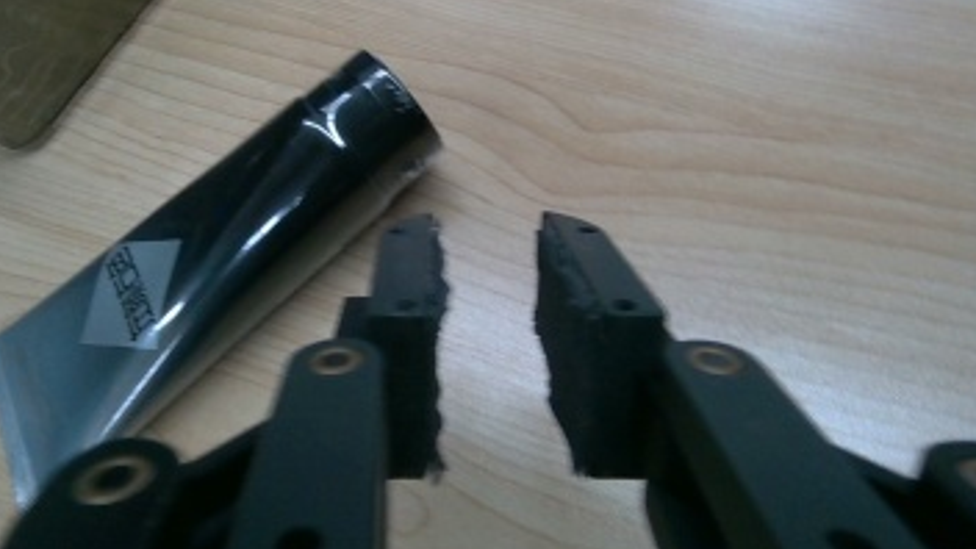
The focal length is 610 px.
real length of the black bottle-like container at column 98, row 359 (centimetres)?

The longest measurement of the black bottle-like container at column 98, row 359 is around 14.4 centimetres.

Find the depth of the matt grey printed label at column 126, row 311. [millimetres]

The matt grey printed label at column 126, row 311 has a depth from the camera of 159 millimetres.

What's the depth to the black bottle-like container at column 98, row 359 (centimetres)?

Along the camera's viewing axis, the black bottle-like container at column 98, row 359 is 15.8 centimetres out.

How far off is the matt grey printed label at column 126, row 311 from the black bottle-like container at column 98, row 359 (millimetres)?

The distance of the black bottle-like container at column 98, row 359 from the matt grey printed label at column 126, row 311 is about 14 millimetres.

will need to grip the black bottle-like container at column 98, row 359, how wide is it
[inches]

The black bottle-like container at column 98, row 359 is roughly 1.6 inches across.

